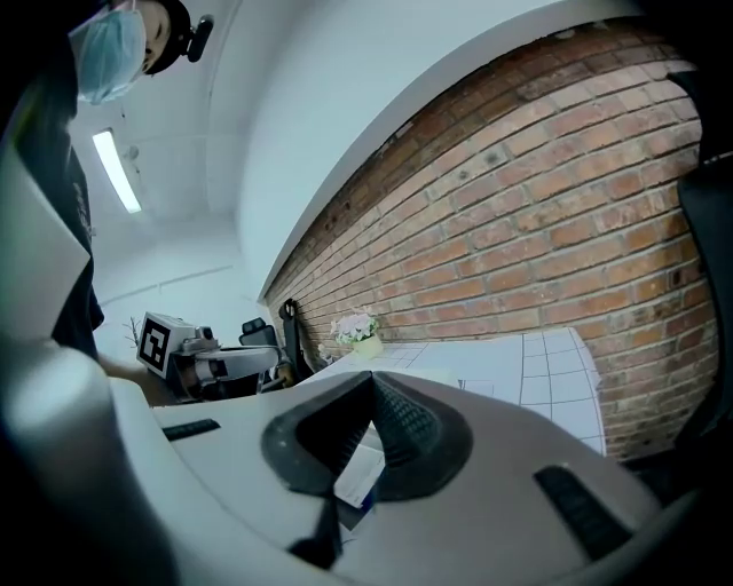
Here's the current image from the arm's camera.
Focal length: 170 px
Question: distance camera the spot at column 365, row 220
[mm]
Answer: ~662 millimeters

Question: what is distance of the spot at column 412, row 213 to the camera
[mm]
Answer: ~516 millimeters

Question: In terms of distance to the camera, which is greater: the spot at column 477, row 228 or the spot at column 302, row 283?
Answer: the spot at column 302, row 283

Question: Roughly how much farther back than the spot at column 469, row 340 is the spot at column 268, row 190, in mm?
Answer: ~518 millimeters

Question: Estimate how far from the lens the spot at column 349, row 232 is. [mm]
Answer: ~747 millimeters

